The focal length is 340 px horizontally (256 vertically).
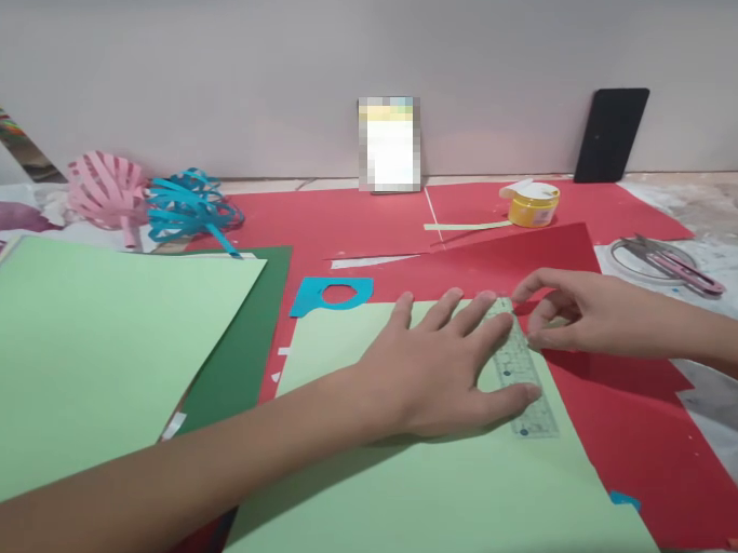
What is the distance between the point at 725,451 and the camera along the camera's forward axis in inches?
7.41

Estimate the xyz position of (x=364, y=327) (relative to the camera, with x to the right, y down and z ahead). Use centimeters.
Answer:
(-0.2, 5.8, 30.8)

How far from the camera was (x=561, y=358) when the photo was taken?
0.826 ft

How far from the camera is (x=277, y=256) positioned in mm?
397

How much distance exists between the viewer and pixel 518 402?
0.709 ft

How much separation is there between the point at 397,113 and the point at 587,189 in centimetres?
31.3

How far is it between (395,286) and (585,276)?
17.5 centimetres

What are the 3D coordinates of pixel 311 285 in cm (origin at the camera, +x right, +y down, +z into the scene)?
(-5.4, 1.1, 35.2)

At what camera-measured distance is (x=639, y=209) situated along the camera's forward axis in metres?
0.40

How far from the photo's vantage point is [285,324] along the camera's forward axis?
318mm

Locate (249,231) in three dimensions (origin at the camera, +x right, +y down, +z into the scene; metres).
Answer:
(-0.146, -0.076, 0.455)

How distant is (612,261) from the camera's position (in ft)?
1.07

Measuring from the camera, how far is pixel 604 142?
0.42 meters

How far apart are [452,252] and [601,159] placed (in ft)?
1.09

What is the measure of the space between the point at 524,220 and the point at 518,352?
0.22 meters

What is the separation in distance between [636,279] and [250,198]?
51.6 cm

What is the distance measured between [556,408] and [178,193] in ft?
1.64

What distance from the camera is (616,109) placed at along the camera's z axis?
0.40 meters
